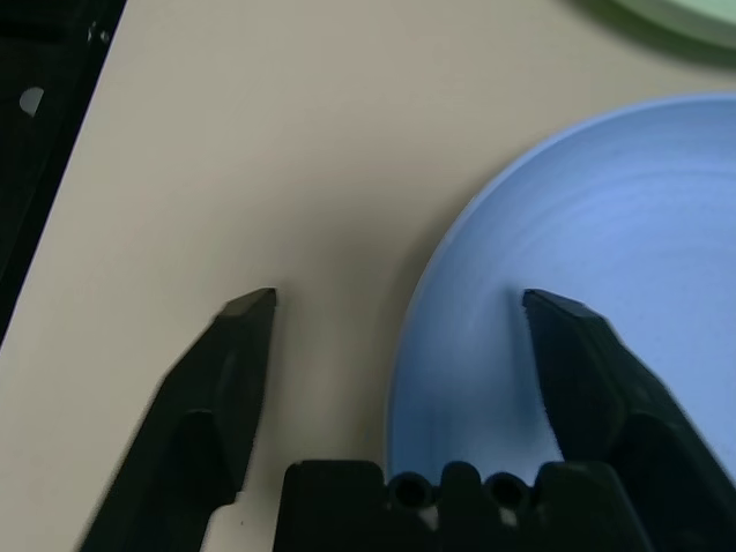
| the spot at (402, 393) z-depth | 12.8 centimetres. |
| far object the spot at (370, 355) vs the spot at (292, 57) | The spot at (292, 57). |
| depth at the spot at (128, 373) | 15.5 centimetres. |
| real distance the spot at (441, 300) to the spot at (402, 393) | 2.9 centimetres. |
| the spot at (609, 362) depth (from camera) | 8.5 centimetres. |
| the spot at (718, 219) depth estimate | 14.5 centimetres. |
